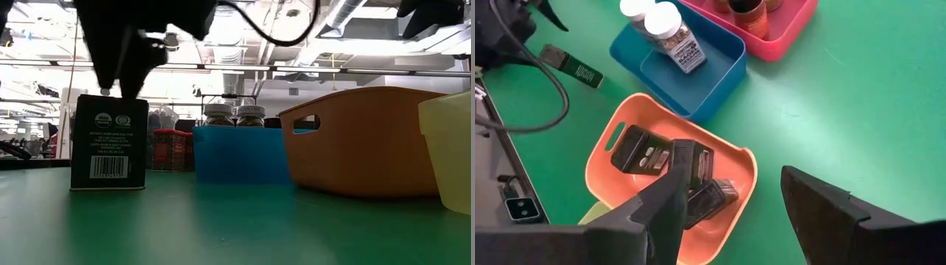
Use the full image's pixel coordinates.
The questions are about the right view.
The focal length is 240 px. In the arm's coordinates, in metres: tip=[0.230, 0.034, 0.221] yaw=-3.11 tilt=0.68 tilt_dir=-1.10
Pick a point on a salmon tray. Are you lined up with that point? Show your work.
Salmon tray: pixel (606, 141)
Spot straight below the gripper: (776, 186)
Gap right in the picture ≈ -0.212 m
Gap up in the picture ≈ 0.059 m
Picture right, in the arm's axes = (cos(yaw), sin(yaw)) = (cos(-3.11), sin(-3.11)) = (-1.000, -0.032)
Picture up, in the arm's axes = (-sin(yaw), cos(yaw)) = (0.032, -1.000)
Move = gap right * picture right + gap up * picture up = -0.212 * (-1.000, -0.032) + 0.059 * (0.032, -1.000) = (0.214, -0.052) m
New position = tip + move = (0.230, 0.034) + (0.214, -0.052) = (0.444, -0.018) m
Length of the move = sqrt(0.214^2 + (-0.052)^2) = 0.220 m
Lined up (within 0.02 m)? 0.220 >= 0.02, so no
